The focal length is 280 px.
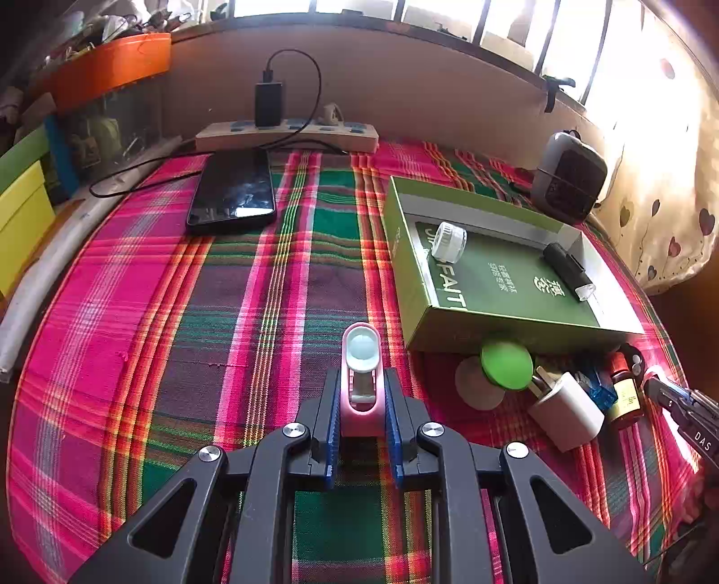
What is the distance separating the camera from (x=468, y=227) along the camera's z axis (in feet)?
0.79

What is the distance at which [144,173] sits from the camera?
10.14 inches

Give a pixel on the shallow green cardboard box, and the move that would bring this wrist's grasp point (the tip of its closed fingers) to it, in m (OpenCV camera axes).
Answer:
(450, 321), offset (0.043, -0.027, -0.006)

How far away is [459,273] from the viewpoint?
195 millimetres

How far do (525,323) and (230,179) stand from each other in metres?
0.27

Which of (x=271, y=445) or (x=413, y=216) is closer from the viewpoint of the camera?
(x=271, y=445)

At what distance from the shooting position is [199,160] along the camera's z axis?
277 millimetres

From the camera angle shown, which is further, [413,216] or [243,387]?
[413,216]

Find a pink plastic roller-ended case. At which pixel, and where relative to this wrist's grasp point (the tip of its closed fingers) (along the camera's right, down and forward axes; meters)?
(361,382), offset (0.001, -0.003, -0.021)

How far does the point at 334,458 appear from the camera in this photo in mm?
75

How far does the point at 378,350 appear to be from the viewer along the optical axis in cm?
11.8

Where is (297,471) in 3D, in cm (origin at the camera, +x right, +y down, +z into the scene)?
(-1.7, 4.6, 6.6)

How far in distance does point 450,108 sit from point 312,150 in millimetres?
270

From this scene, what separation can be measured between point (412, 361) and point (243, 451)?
9.9cm

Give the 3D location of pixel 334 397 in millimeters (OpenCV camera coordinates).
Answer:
(-9, 34, 98)

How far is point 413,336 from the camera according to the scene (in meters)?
0.13

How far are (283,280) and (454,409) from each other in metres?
0.13

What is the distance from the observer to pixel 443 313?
0.395 ft

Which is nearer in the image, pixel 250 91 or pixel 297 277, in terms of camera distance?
pixel 297 277
